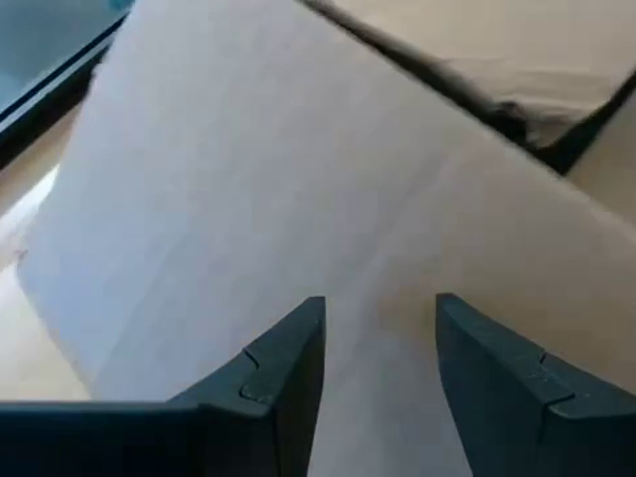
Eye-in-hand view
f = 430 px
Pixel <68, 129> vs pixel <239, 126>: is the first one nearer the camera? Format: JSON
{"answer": false}
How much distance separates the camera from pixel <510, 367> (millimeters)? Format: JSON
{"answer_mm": 66}
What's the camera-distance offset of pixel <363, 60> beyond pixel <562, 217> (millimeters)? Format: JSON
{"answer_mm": 25}
